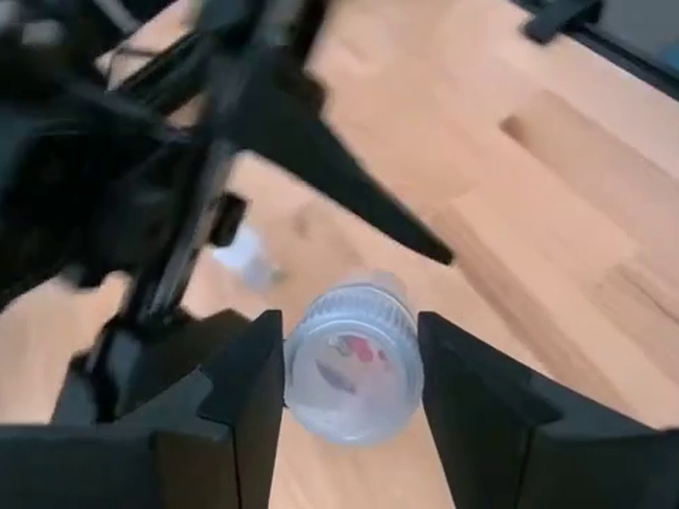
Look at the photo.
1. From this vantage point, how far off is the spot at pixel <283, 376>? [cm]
approx. 9.4 cm
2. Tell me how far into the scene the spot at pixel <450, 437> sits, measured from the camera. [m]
approx. 0.086 m
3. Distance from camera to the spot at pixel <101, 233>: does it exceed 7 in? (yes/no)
no
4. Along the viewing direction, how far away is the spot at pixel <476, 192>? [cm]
approx. 33.5 cm
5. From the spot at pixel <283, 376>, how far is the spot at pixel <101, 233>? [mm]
approx. 78 mm
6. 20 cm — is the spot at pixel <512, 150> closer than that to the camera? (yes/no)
no
